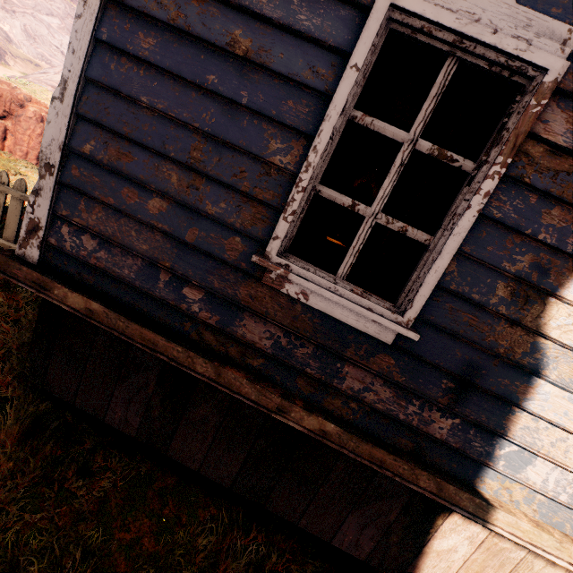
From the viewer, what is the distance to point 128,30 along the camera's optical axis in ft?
5.32

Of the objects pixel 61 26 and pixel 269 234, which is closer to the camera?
pixel 269 234

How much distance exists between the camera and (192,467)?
2248 mm

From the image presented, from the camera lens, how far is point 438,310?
1.65m

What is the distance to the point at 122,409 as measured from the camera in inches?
88.4

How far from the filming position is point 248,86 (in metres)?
1.58

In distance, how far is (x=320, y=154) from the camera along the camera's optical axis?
155 cm

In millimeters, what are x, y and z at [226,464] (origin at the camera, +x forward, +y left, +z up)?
(2195, 456, -1362)

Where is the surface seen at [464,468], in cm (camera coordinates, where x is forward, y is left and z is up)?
(181, -112, -115)

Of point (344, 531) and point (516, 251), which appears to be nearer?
point (516, 251)

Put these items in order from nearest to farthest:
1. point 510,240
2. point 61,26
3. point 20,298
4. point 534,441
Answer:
point 510,240, point 534,441, point 20,298, point 61,26

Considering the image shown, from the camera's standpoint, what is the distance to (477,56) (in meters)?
1.43

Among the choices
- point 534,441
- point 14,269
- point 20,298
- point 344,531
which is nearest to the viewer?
point 534,441

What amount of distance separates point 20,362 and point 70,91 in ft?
7.32

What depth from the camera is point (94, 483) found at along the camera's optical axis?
2.00 metres

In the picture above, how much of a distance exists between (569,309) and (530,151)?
0.87 meters

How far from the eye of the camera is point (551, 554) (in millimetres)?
1713

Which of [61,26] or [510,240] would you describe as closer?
[510,240]

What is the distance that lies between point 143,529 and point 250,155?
8.15ft

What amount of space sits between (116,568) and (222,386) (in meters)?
1.16

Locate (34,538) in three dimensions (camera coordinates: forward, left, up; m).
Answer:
(1.62, 1.43, -1.43)

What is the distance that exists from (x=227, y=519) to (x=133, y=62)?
9.93ft

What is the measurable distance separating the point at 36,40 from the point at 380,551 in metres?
76.4
